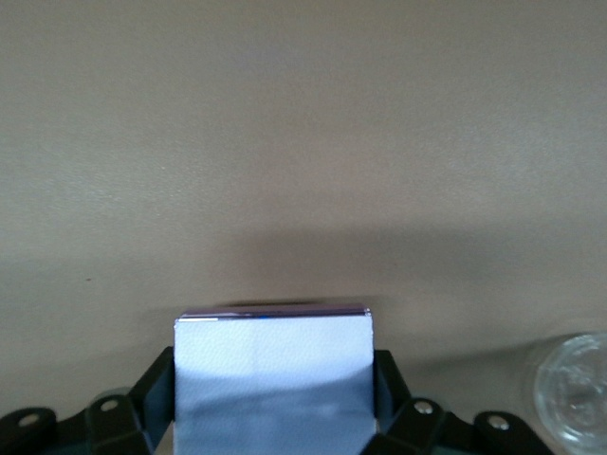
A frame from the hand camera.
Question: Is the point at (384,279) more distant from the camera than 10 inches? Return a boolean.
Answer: false

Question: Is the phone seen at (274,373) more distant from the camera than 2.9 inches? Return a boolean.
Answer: true

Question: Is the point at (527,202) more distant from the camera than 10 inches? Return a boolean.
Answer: false

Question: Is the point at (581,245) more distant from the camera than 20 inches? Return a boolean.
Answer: false

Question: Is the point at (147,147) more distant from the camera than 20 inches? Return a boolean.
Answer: false

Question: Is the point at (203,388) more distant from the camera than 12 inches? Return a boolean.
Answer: false

